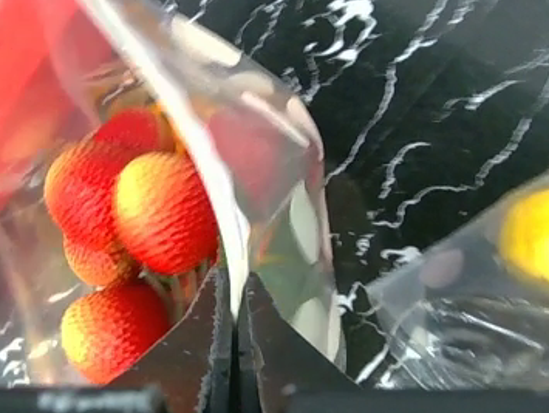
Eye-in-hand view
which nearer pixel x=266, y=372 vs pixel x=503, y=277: pixel x=266, y=372
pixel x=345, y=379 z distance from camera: 3in
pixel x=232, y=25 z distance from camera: 15in
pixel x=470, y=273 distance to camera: 12in
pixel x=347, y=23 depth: 15in
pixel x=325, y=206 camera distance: 14in
